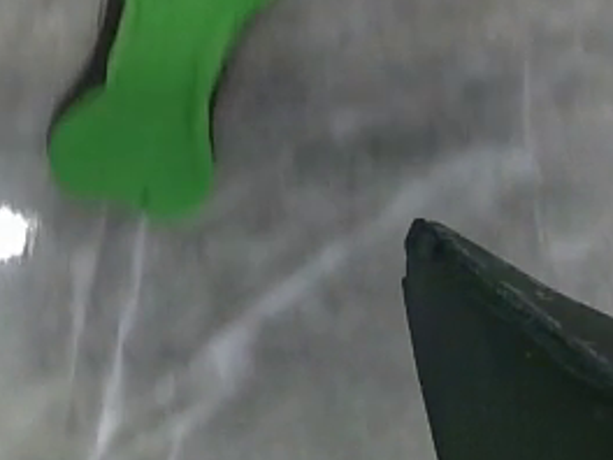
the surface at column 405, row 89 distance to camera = 0.224 m
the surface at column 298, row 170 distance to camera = 0.225 m
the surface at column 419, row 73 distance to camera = 0.223 m
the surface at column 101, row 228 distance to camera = 0.220 m
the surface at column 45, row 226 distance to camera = 0.217 m
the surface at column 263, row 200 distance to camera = 0.226 m
